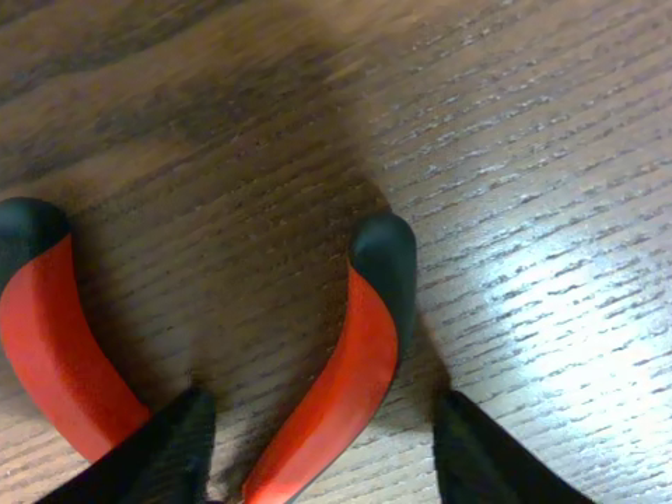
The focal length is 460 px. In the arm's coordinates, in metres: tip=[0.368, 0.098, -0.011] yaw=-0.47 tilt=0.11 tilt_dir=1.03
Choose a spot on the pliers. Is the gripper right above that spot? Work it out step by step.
Pliers: pixel (147, 450)
Going straight down, the gripper lands at: (322, 413)
Gap right in the image: about -0.026 m
Gap up in the image: about 0.014 m, after correcting for the viewing angle (in raw pixels, the point is below the landing spot)
Image right, in the arm's axes = (cos(yaw), sin(yaw)) = (cos(-0.47), sin(-0.47)) = (0.892, -0.453)
Image up, in the arm's axes = (-sin(yaw), cos(yaw)) = (0.453, 0.892)
Move = gap right * image right + gap up * image up = -0.026 * (0.892, -0.453) + 0.014 * (0.453, 0.892) = (-0.017, 0.024) m
New position = tip + move = (0.368, 0.098) + (-0.017, 0.024) = (0.351, 0.122) m
Distance to move = sqrt((-0.017)^2 + 0.024^2) = 0.029 m
Lined up (within 0.02 m)? 0.029 >= 0.02, so no
